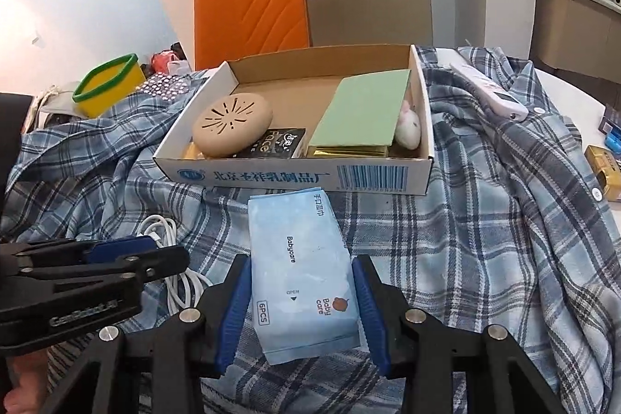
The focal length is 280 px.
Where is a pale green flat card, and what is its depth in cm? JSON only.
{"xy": [363, 108], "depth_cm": 21.9}
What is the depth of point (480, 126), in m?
0.22
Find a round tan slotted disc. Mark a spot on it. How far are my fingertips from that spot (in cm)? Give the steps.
Where the fingertips would meet: pixel (304, 266), depth ~ 12.9 cm
Round tan slotted disc: pixel (231, 127), depth ~ 24.5 cm
Ahead = object depth - fingertip depth = 24.5 - 12.9 = 11.6 cm
Right of the fingertips ~ -6.4 cm
Down from the fingertips ~ -9.1 cm
Total distance = sqrt(ahead**2 + right**2 + down**2) = sqrt(11.6**2 + (-6.4)**2 + (-9.1)**2) = 16.1 cm
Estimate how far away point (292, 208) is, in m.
0.14
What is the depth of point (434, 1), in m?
1.13
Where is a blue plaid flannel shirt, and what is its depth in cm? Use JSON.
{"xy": [487, 246], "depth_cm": 15.9}
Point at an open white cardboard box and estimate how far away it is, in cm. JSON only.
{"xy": [293, 177], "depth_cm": 21.5}
